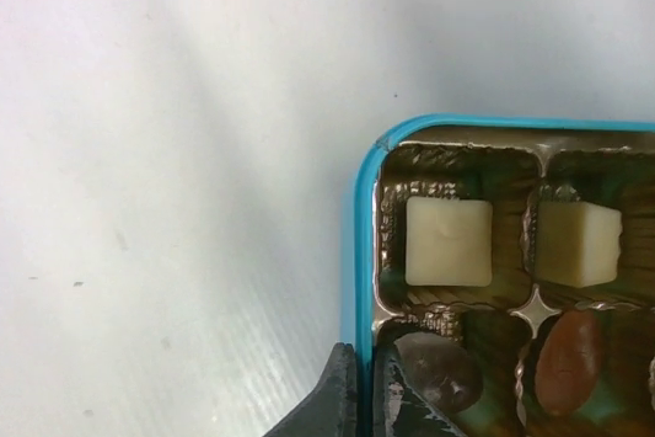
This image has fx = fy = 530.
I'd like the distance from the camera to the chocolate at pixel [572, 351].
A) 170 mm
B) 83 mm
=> A) 170 mm
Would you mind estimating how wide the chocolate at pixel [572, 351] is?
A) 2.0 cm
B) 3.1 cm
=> A) 2.0 cm
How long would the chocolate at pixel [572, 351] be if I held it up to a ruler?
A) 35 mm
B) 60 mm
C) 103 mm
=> A) 35 mm
